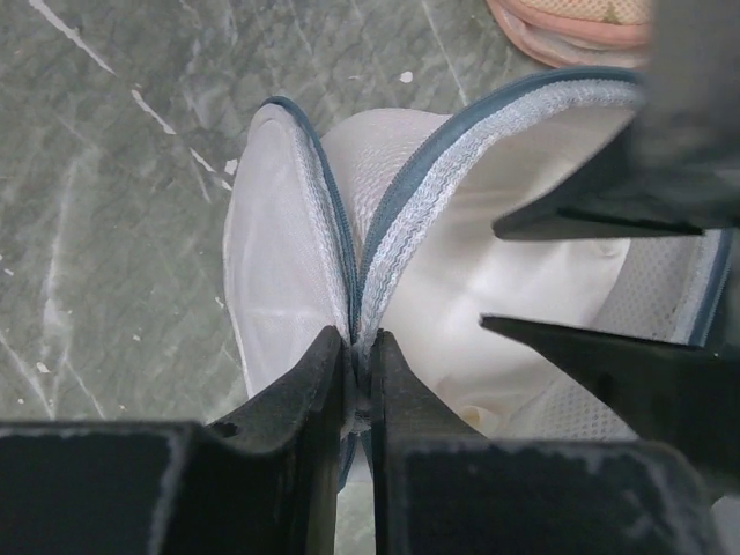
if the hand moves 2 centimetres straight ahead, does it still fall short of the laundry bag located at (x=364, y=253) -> no
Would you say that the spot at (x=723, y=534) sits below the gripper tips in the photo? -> yes
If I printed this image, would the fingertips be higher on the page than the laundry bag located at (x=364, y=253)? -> no
